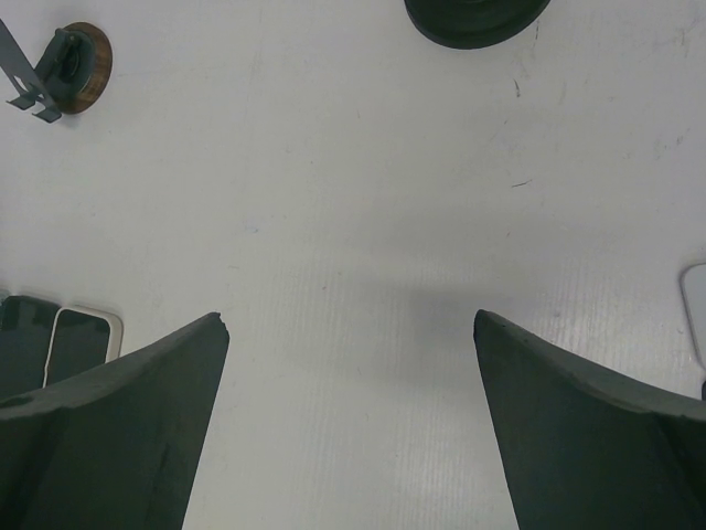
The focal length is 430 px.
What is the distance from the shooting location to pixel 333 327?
1.083ft

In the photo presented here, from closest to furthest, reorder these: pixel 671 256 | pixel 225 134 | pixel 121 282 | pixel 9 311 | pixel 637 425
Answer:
pixel 637 425, pixel 671 256, pixel 225 134, pixel 121 282, pixel 9 311

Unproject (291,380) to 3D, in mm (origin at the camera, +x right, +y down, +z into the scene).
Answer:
(-49, 86, 338)

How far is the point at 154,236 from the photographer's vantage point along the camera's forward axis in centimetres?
39.1

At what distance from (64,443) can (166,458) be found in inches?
1.56

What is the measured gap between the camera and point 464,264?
0.302 metres

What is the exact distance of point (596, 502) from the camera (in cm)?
7.6

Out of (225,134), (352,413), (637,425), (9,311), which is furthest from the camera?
(9,311)

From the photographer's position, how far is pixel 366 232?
1.073ft

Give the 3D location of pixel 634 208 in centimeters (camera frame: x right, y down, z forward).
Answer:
(17.8, -4.0, 27.1)

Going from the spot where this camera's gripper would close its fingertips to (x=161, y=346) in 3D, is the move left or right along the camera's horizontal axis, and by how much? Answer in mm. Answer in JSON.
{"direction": "left", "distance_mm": 48}

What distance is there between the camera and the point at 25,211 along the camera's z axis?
44.8cm

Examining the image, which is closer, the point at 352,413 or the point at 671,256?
the point at 671,256

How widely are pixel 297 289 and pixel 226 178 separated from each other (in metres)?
0.118

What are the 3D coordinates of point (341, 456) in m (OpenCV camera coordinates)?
(-0.010, 0.139, 0.321)

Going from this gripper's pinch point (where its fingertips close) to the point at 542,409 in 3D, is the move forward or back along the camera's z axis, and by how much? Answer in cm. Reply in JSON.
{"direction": "back", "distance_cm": 5.3}

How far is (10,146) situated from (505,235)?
1.702 feet

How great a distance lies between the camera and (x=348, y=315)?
0.327 metres

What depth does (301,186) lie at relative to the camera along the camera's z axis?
34.7 centimetres

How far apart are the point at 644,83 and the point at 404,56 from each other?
16.4 cm

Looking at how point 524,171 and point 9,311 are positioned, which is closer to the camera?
point 524,171

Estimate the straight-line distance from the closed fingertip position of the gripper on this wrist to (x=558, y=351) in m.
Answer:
0.068

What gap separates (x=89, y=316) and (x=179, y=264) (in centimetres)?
10.3

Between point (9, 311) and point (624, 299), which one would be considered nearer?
point (624, 299)

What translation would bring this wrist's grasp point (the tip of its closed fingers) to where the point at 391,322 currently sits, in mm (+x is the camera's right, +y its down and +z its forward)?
(28, 21, 167)

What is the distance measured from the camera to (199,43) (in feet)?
1.281

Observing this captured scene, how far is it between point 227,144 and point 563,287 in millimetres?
290
